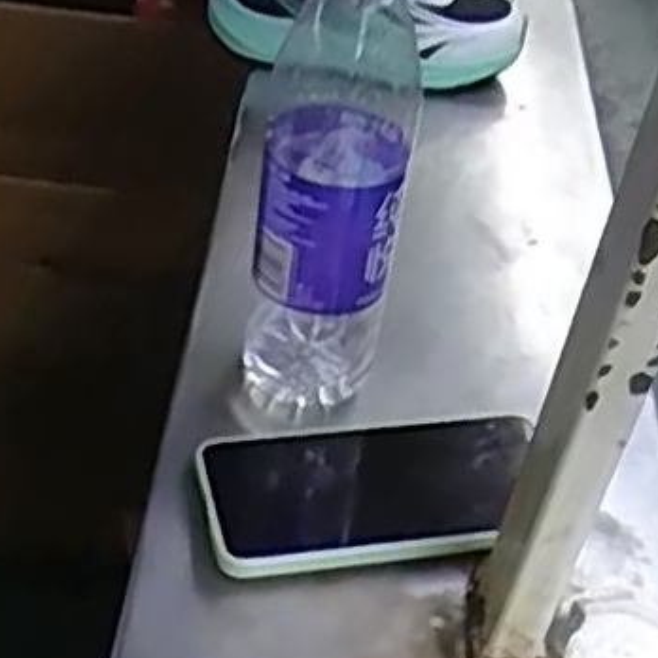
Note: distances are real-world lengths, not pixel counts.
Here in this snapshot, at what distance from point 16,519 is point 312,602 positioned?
73.9 cm

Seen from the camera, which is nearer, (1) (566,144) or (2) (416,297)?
(2) (416,297)

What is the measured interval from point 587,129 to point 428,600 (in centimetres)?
40.2

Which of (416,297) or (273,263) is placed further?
(416,297)

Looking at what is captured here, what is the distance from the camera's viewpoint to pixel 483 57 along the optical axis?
808 mm

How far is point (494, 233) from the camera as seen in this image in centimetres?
69.5

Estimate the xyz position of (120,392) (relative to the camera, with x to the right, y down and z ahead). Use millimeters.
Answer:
(-191, 58, 1089)

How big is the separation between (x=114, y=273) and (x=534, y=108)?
409 mm

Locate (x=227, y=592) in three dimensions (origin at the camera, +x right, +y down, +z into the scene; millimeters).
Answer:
(-41, 107, 487)

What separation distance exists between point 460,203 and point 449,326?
0.368 feet

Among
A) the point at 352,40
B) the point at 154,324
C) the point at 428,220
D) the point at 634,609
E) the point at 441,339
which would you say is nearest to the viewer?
the point at 352,40

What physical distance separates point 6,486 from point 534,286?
2.182ft

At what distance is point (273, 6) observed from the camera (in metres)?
0.766

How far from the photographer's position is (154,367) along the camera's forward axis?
106.4 centimetres

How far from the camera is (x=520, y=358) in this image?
0.631m

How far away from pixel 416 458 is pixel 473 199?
23.1cm

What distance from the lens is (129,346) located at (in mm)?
1067

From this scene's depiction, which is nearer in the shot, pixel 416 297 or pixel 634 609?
pixel 634 609

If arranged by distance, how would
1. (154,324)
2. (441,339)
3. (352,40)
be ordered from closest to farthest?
(352,40), (441,339), (154,324)

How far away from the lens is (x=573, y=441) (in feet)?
1.293

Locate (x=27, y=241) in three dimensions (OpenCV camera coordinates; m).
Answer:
(-0.272, -0.079, 1.072)

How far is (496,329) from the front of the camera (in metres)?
0.654

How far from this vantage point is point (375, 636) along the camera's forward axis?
47.8 cm
